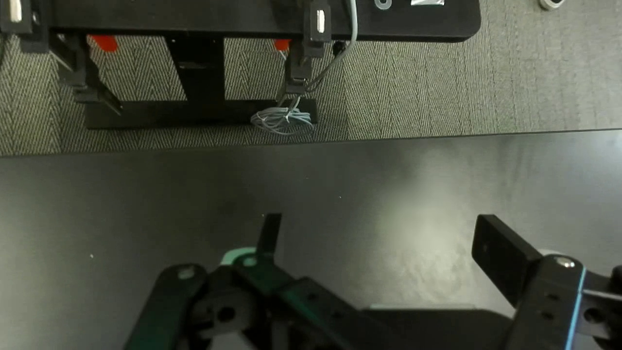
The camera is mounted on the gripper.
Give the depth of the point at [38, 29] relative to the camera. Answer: Approx. 0.264 meters
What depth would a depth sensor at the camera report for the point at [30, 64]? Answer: Approx. 0.946 meters
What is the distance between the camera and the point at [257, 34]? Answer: Approx. 0.335 meters
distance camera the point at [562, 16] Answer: Approx. 1.354 meters
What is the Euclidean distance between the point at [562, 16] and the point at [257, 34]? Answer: Approx. 1.503 meters
